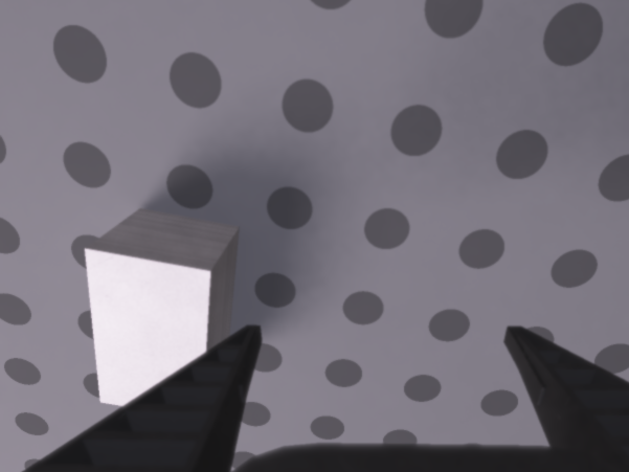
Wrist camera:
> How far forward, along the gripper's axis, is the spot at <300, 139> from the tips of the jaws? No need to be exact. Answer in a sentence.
Ignoring sideways offset, the spot at <300, 139> is ahead of the fingertips along the gripper's axis by 2 inches.
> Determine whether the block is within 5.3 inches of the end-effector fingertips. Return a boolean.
True
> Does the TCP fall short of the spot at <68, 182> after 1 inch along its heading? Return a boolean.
True
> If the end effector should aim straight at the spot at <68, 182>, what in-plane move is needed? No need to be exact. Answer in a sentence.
In the wrist camera view, aligning the jaws with the spot at <68, 182> takes a move of 4 inches to the left and 1 inch up.
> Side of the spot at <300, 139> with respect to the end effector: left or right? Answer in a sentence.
The side of the gripper that the spot at <300, 139> is on is the left.
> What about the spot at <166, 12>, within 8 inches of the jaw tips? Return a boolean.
True
